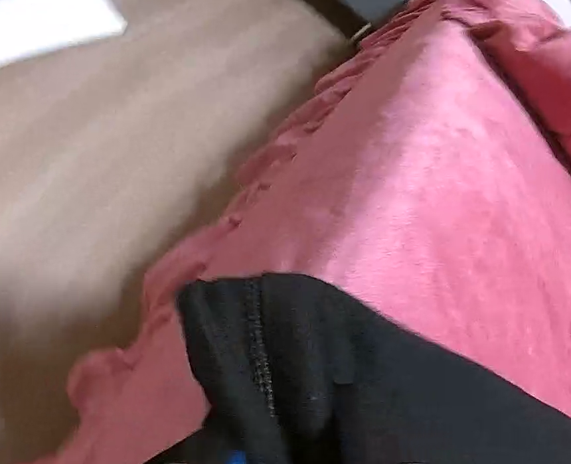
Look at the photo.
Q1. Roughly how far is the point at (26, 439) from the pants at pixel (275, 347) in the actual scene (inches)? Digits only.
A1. 19.7

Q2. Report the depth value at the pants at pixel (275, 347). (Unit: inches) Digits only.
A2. 4.0

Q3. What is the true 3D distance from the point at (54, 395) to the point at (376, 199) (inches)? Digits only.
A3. 19.3

